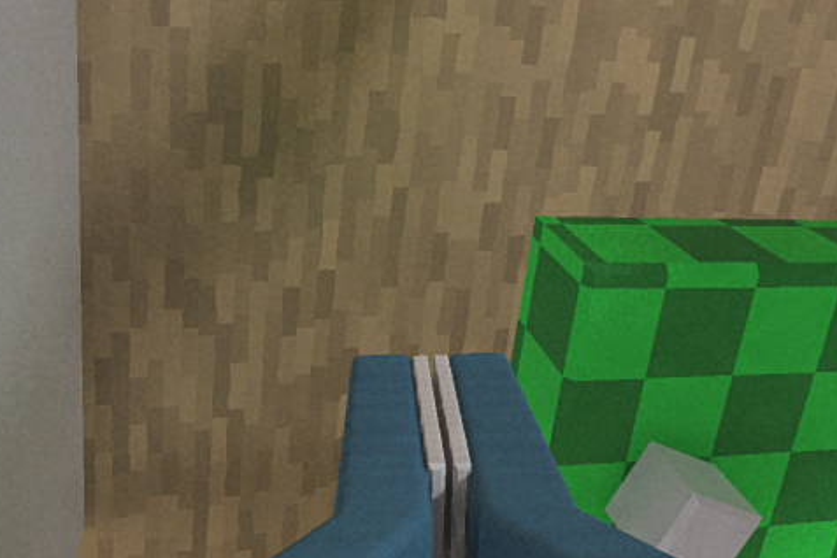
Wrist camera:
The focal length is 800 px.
L/R of the block w.r.t. gripper = right
end effector to the block axial (cm) = 4
L/R of the spot at pixel 750,330 w.r.t. gripper = right
